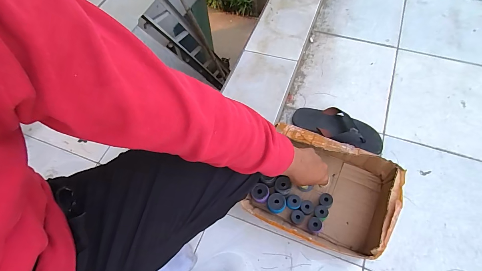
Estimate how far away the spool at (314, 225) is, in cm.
67.7
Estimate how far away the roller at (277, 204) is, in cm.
70.2
